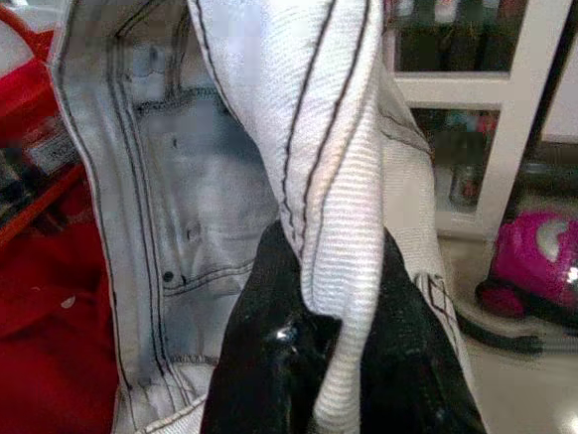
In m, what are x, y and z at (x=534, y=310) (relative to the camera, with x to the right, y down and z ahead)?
(0.534, 0.203, 0.850)

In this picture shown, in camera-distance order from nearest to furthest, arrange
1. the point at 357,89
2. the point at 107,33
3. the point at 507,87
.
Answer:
the point at 357,89, the point at 107,33, the point at 507,87

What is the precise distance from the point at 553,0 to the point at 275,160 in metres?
0.73

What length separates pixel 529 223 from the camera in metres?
0.83

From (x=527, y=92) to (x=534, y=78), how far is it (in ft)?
0.09

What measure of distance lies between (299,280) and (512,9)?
771 mm

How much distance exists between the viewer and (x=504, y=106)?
722 millimetres

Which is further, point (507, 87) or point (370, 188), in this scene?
point (507, 87)

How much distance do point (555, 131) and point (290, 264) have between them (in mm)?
864

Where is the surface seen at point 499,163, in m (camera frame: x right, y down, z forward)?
(0.436, -0.111, 0.809)

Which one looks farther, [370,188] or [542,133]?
[542,133]

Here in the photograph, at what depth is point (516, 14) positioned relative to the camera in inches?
25.14

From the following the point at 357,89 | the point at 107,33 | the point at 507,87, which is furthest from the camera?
the point at 507,87

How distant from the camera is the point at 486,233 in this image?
0.96m

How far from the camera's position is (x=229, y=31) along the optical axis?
0.224 ft

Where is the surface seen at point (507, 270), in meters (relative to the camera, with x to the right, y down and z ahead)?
(0.477, 0.117, 0.852)

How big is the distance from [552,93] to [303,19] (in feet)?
2.71

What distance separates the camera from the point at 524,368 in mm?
821

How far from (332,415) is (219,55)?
0.207 ft

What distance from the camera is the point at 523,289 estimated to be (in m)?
0.84

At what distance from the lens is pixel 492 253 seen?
3.300 feet

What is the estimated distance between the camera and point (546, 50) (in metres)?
0.63

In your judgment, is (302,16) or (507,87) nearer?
(302,16)
